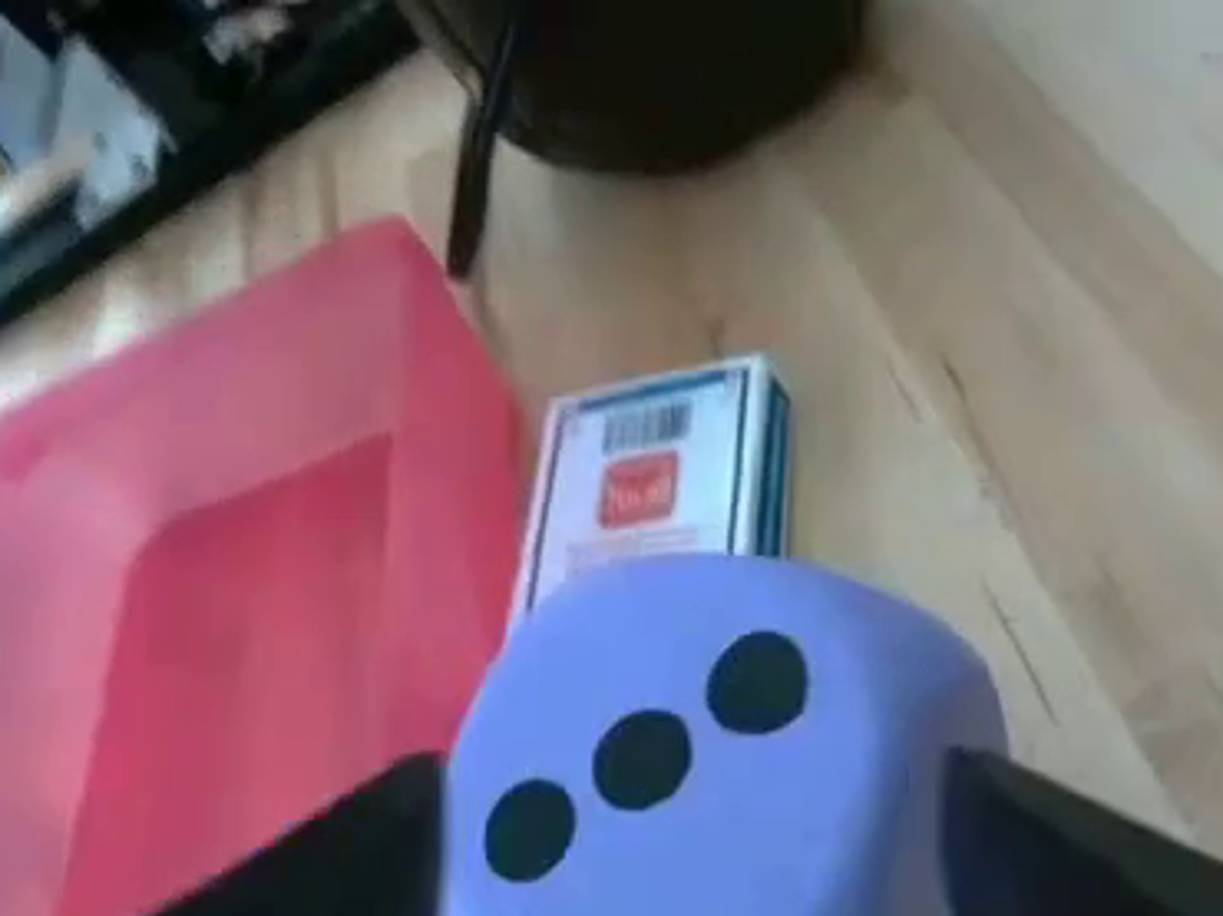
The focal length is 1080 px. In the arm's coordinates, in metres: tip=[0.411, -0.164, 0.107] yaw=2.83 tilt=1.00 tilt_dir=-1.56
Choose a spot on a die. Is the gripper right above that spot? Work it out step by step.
Die: at (709, 844)
Where the gripper would land: (823, 910)
Error right in the image ≈ -0.015 m
Error up in the image ≈ 0.012 m
Image right, in the arm's axes = (cos(yaw), sin(yaw)) = (cos(2.83), sin(2.83)) = (-0.952, 0.307)
Image up, in the arm's axes = (-sin(yaw), cos(yaw)) = (-0.307, -0.952)
Move = error right · image right + error up · image up = -0.015 · (-0.952, 0.307) + 0.012 · (-0.307, -0.952) = (0.011, -0.016) m
New position = tip + move = (0.411, -0.164) + (0.011, -0.016) = (0.422, -0.180) m
Distance to move = √(0.011² + (-0.016)²) = 0.019 m
Lined up (within 0.02 m)? 0.019 < 0.02, so yes
